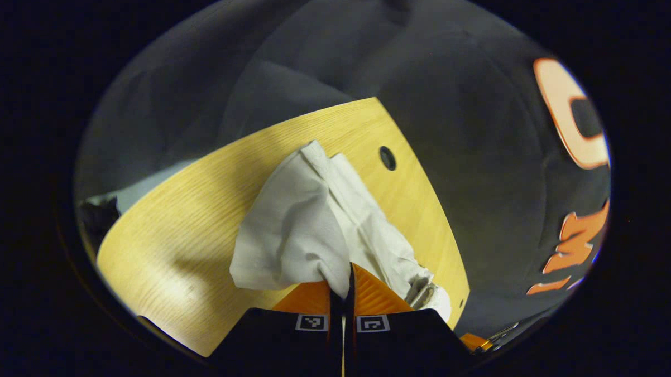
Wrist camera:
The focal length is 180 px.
Distance, the surface at x=282, y=217 to the surface at x=254, y=252? About 4.5 cm.
Quick sanity check: the surface at x=254, y=252 more than 6.7 cm out from the camera? Yep.
In this picture, how far from the camera is the surface at x=283, y=172? About 17.3 cm.
I'm trying to tell which is farther from the camera, the surface at x=227, y=196 or the surface at x=349, y=273. The surface at x=227, y=196.
Camera distance of the surface at x=282, y=217? About 15.3 cm.
camera to the surface at x=264, y=279 distance pls About 12.8 cm.
If I'm looking through this camera, how far away is the surface at x=403, y=164? About 38.9 cm.
